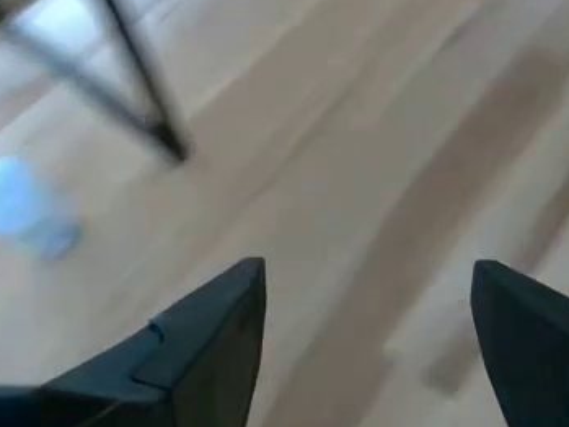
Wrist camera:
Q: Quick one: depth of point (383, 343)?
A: 11.1 in from the camera.
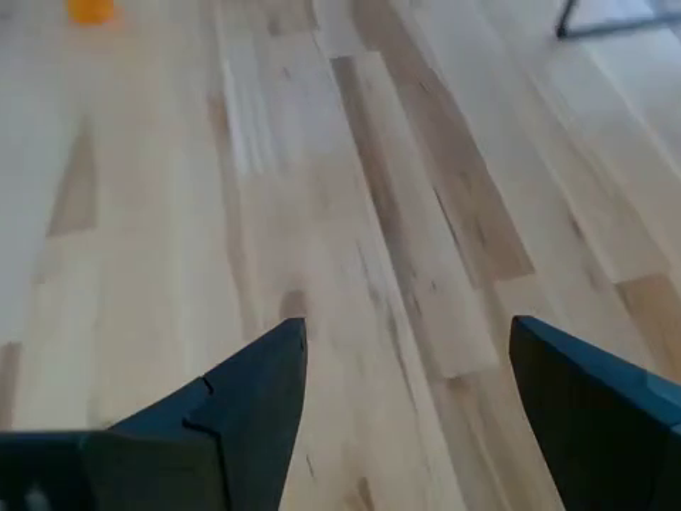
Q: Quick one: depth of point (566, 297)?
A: 10.6 in from the camera.
